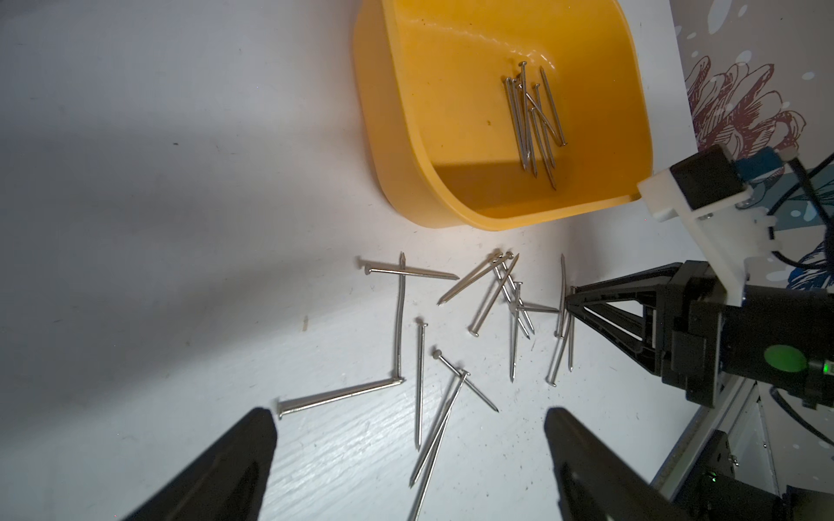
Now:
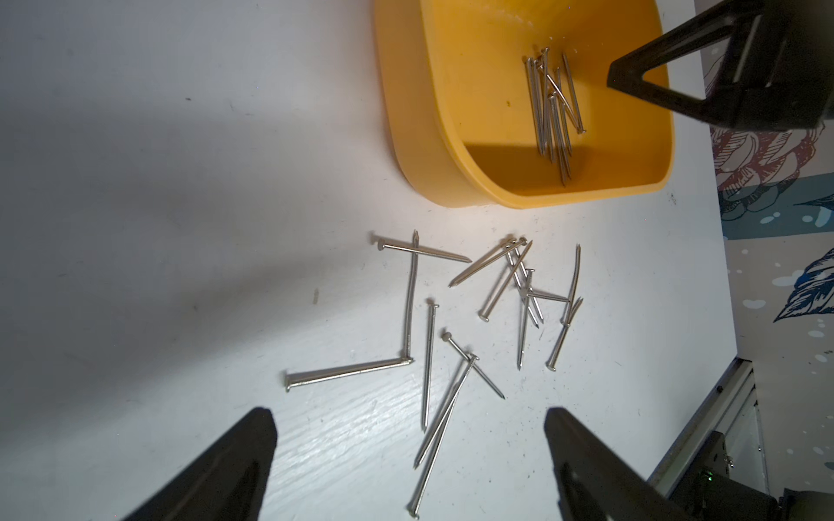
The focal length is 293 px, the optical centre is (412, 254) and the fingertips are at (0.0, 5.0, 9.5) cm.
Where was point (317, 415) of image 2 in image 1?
[311, 440]
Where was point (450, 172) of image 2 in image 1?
[427, 199]
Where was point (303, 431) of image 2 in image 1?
[297, 457]
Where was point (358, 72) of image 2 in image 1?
[339, 85]
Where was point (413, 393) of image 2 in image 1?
[406, 412]
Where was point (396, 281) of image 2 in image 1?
[385, 302]
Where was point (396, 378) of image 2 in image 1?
[388, 399]
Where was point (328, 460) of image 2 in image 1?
[323, 484]
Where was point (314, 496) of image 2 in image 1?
[310, 520]
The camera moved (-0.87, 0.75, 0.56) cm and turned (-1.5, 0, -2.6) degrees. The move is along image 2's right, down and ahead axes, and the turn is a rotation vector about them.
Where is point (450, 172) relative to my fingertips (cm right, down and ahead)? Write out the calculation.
Same point in image 1: (427, 199)
Lens distortion: small
Without the rotation = (427, 199) rotated by (1.5, 0, 2.6) degrees = (430, 192)
Shift in x = 430 - 450 = -20 px
Pixels from centre = 430 - 412 = 18 px
Depth = (focal length × move right - pixels from centre × move ahead) / shift = (293 × (-0.87) - 18 × 0.56) / (-20) = (-254.91 - 10.08) / (-20) = -264.99 / (-20) = 13.2 cm
Right of the camera ≈ 1.7 cm
Down from the camera ≈ -3.5 cm
Offset = (right, down, depth) - fingertips = (1.7, -3.5, 13.2) - (0.0, 5.0, 9.5) = (1.7, -8.5, 3.7) cm
Between the fingers? no
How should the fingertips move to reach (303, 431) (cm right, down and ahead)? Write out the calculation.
Same point in image 1: (297, 457)
Lens distortion: small
Without the rotation = (297, 457) rotated by (1.5, 0, 2.6) degrees = (290, 441)
Shift in x = 290 - 303 = -13 px
Pixels from centre = 290 - 412 = -122 px
Depth = (focal length × move right - pixels from centre × move ahead) / shift = (293 × (-0.87) - (-122) × 0.56) / (-13) = (-254.91 - (-68.32)) / (-13) = -186.59 / (-13) = 14.4 cm
Right of the camera ≈ -5.4 cm
Down from the camera ≈ 8.1 cm
Offset = (right, down, depth) - fingertips = (-5.4, 8.1, 14.4) - (0.0, 5.0, 9.5) = (-5.4, 3.1, 4.9) cm
Between the fingers? no
